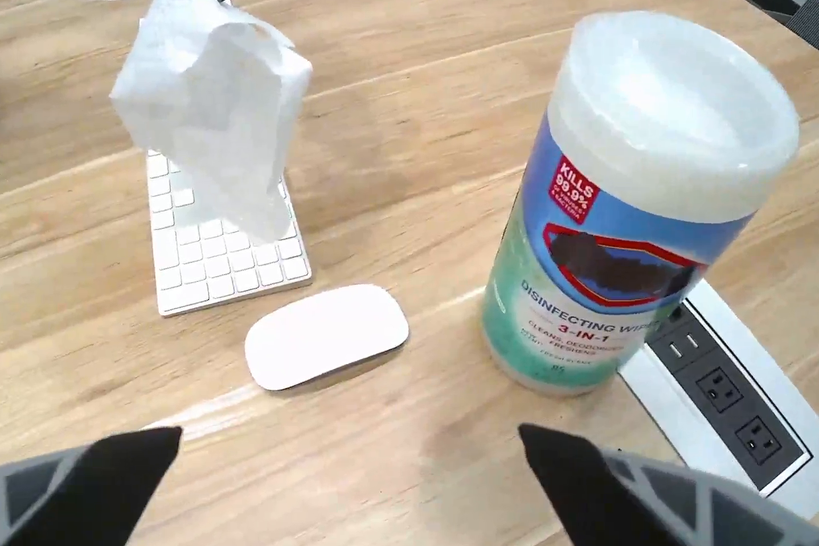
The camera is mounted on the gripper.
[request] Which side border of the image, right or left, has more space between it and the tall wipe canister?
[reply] Left.
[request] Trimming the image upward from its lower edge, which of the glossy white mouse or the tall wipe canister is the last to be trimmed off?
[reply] The tall wipe canister.
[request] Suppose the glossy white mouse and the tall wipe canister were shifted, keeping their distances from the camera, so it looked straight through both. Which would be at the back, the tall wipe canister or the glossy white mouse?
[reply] The glossy white mouse.
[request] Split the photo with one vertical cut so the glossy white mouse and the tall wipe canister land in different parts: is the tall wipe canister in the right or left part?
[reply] Right.
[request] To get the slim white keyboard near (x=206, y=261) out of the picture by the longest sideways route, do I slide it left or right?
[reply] Right.
